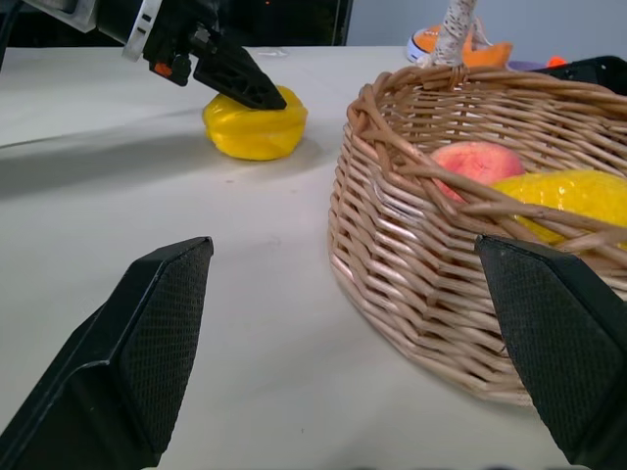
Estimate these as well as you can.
- camera to the coarse wicker wall located at (430,285) distance pls
Answer in cm. Answer in JSON.
- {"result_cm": 16}
- Quick one: depth of point (138,313)? Answer in cm. Answer in JSON.
- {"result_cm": 6}
- Estimate depth: point (389,320). Answer in cm. Answer in JSON.
- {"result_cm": 19}
- Guess how far point (417,377) is from the lens. Answer in cm. Answer in JSON.
- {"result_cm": 18}
- When you look at this photo, can you tell me which of the two, point (120,144) or point (456,234), is positioned farther away from the camera that took it? Answer in JSON.
- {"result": "point (120,144)"}
- Tell me the distance between point (456,234) and the coarse wicker wall located at (430,285). Answer in cm. Answer in JSON.
- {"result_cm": 3}
- Which is the far one, point (298,175) or point (447,165)? Answer in JSON.
- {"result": "point (298,175)"}
